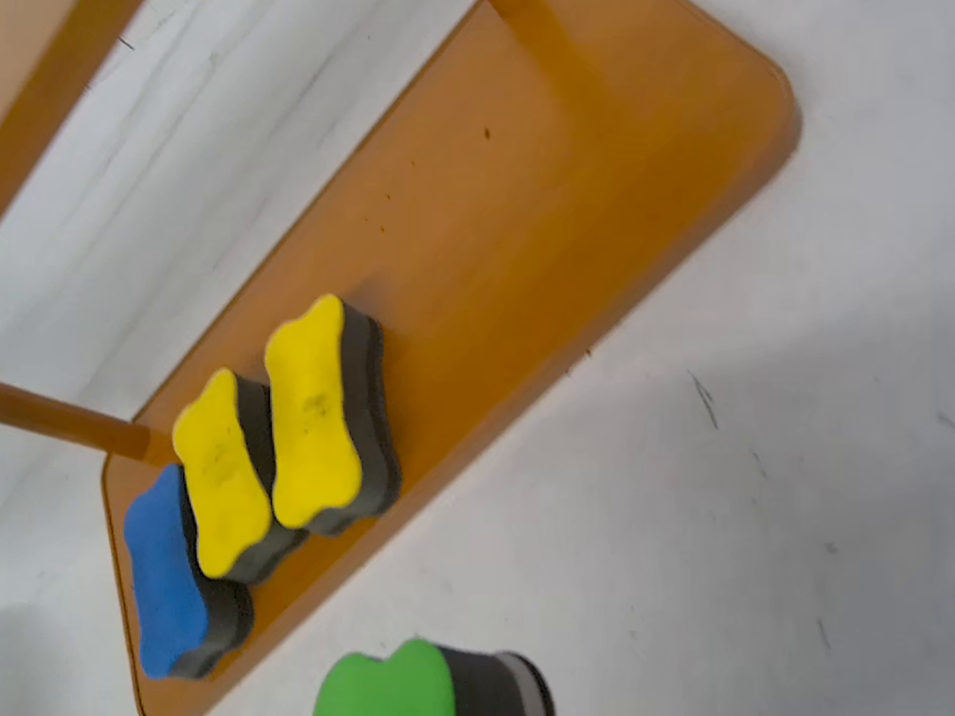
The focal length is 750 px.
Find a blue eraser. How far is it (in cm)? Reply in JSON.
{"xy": [191, 609], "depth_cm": 25.6}
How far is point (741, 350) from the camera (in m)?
0.191
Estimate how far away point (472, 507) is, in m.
0.229
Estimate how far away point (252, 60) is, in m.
0.404
